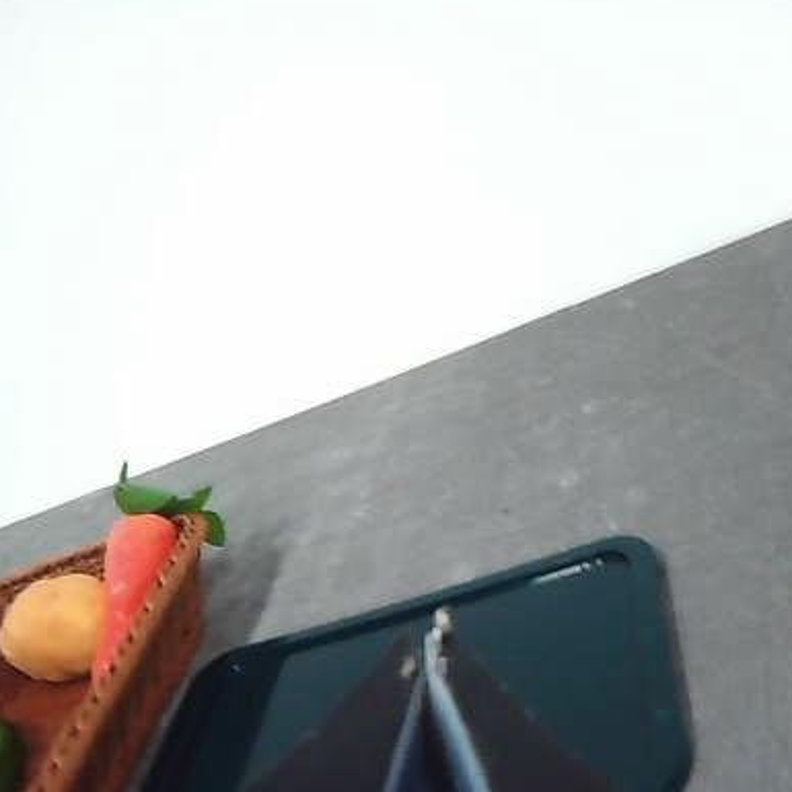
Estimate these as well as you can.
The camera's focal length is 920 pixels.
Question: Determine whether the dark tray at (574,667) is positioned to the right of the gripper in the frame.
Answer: yes

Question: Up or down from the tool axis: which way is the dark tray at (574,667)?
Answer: down

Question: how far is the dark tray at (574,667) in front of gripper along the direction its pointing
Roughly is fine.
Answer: 9 inches

